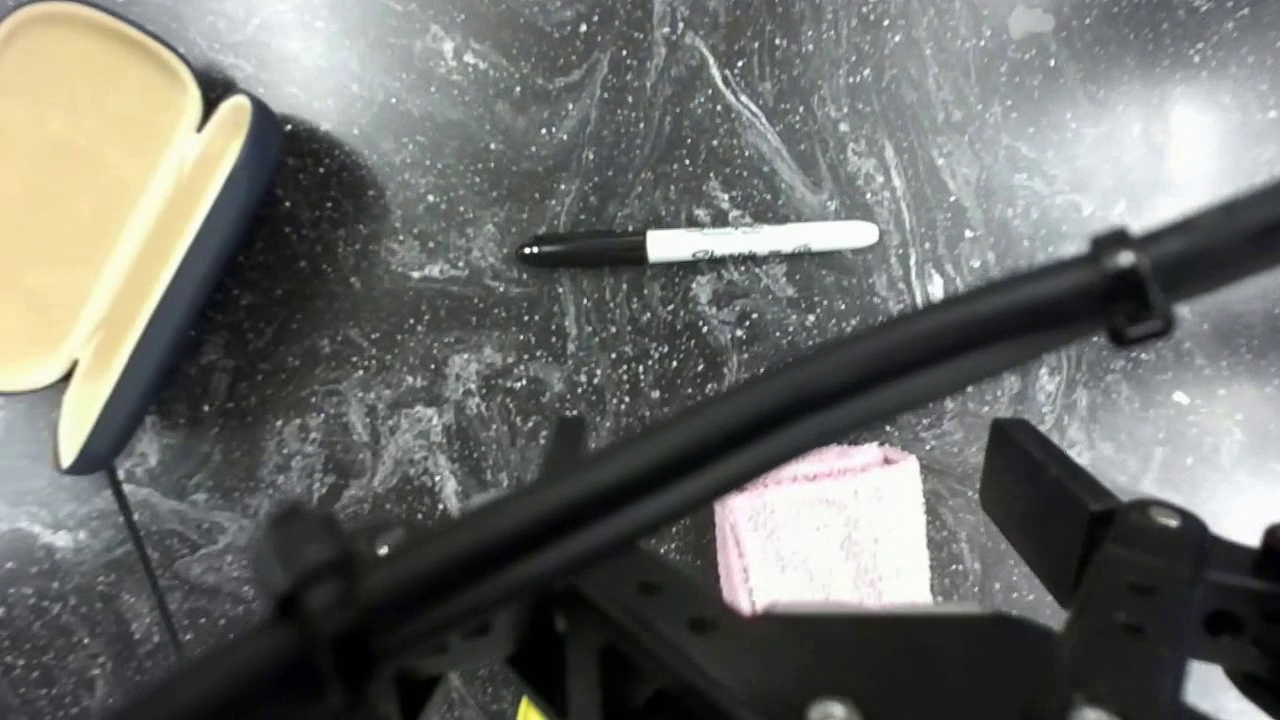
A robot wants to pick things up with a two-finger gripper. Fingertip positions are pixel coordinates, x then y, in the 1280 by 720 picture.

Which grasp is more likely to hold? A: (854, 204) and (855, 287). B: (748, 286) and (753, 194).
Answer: B

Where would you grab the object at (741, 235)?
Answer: [[690, 203], [694, 288]]

